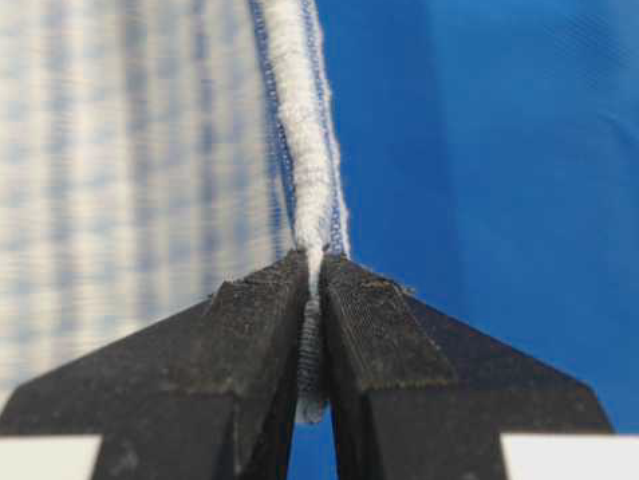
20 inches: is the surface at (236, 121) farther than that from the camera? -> No.
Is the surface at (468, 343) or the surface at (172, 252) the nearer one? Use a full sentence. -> For the surface at (468, 343) versus the surface at (172, 252), closer to the camera is the surface at (468, 343).
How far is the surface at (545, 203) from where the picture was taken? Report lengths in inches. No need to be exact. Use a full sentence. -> The image puts the surface at (545, 203) at a depth of 8 inches.
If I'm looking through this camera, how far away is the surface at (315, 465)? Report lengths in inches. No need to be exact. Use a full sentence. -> From the lens, the surface at (315, 465) is about 8 inches away.
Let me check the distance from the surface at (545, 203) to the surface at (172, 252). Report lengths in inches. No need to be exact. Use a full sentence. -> The Euclidean distance from the surface at (545, 203) to the surface at (172, 252) measures 4 inches.
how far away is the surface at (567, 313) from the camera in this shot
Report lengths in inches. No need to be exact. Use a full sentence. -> The distance from the camera to the surface at (567, 313) is 8 inches.
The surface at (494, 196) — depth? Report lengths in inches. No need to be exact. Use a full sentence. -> The camera is separated from the surface at (494, 196) by 8 inches.
